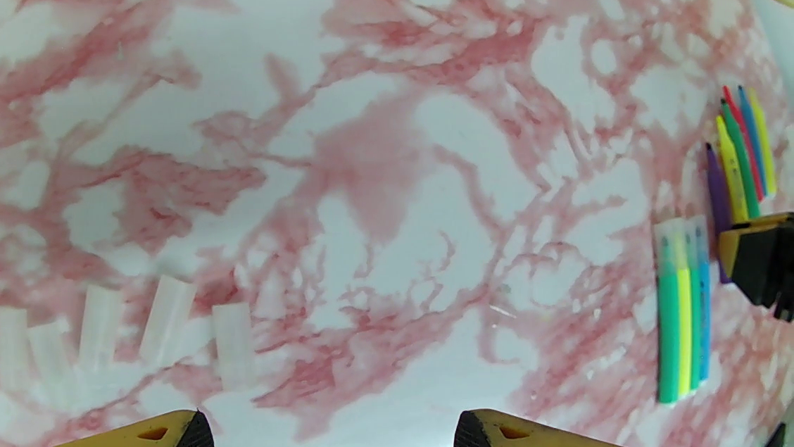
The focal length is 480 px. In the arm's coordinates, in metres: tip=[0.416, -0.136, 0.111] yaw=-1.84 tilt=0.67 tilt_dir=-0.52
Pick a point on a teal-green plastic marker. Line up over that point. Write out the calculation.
Teal-green plastic marker: pixel (667, 266)
Where the gripper would land: (256, 352)
Offset right in the picture ≈ 0.261 m
Offset up in the picture ≈ 0.029 m
Picture right, in the arm's axes = (cos(yaw), sin(yaw)) = (cos(-1.84), sin(-1.84)) = (-0.266, -0.964)
Picture up, in the arm's axes = (-sin(yaw), cos(yaw)) = (0.964, -0.266)
Move = offset right × picture right + offset up × picture up = 0.261 × (-0.266, -0.964) + 0.029 × (0.964, -0.266) = (-0.041, -0.259) m
Target = tip + move = (0.416, -0.136) + (-0.041, -0.259) = (0.375, -0.395) m
Length of the move = √((-0.041)² + (-0.259)²) = 0.262 m
Lined up to begin with (within 0.02 m)? 0.262 ≥ 0.02, so no
